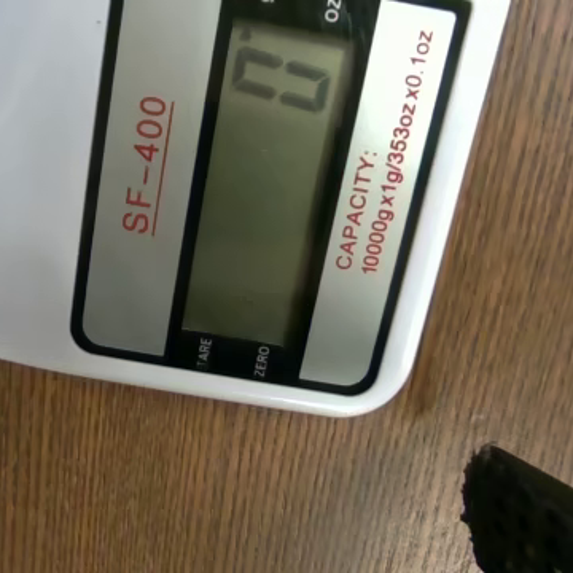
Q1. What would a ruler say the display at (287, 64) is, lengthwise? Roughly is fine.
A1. 2 inches

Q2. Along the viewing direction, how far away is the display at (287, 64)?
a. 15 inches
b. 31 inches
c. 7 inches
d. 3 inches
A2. d.

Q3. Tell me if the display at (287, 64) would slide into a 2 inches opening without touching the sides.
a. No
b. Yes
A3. b.

